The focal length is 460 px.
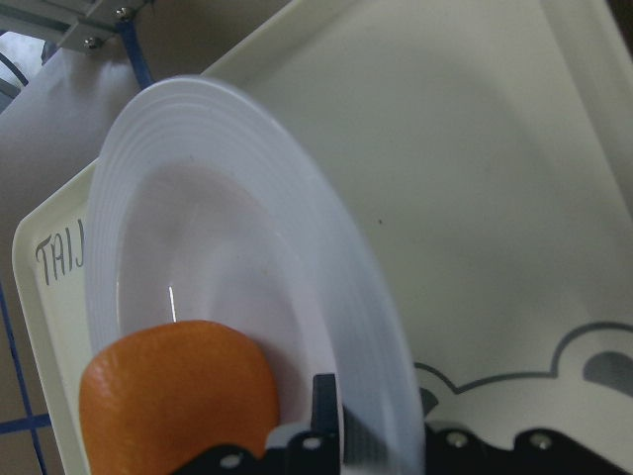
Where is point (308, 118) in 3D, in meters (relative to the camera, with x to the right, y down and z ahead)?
(-0.005, -0.052, 0.200)

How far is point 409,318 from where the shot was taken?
0.182 metres

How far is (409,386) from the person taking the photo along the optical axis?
0.112m

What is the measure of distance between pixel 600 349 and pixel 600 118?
73 millimetres

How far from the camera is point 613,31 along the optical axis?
0.451 ft

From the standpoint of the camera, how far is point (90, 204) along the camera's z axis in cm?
22.7

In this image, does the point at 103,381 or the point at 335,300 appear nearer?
the point at 335,300

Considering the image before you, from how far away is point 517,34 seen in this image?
153 millimetres

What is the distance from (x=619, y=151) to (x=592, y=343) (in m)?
0.061

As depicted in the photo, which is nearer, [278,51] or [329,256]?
[329,256]

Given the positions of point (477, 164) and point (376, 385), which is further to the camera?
point (477, 164)

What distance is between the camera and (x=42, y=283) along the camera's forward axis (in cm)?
33.7

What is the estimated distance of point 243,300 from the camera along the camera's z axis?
196 mm

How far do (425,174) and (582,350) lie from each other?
0.261 feet

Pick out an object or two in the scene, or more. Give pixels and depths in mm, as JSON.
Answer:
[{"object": "tray", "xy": [494, 197], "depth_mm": 161}]

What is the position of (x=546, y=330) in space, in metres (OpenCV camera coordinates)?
(0.077, 0.031, 0.155)

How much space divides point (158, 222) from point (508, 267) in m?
0.145

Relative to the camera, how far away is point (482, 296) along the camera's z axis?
6.53 inches
